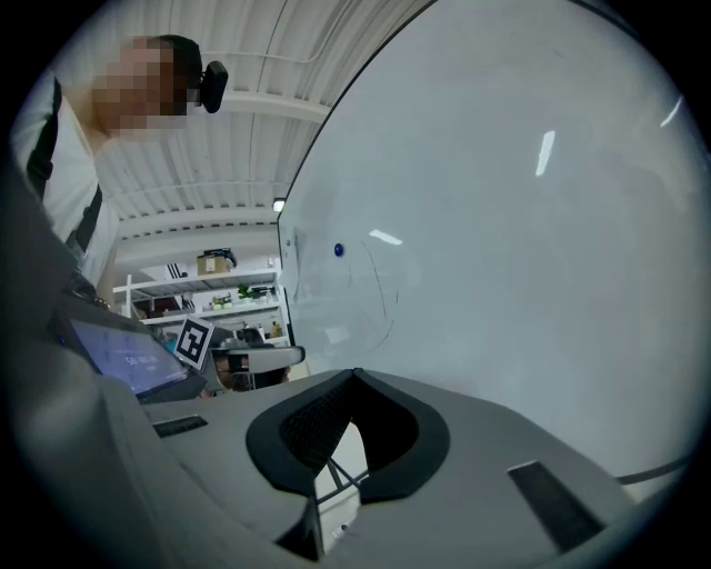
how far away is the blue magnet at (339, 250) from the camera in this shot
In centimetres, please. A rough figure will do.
38 centimetres
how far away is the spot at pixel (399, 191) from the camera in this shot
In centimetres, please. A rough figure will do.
24 centimetres
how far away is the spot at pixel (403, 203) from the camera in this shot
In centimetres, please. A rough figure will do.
24 centimetres
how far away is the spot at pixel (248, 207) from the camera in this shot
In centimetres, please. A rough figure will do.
222 centimetres
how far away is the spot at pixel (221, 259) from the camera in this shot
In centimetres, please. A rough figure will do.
179 centimetres
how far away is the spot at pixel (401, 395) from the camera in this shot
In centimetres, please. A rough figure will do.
7 centimetres
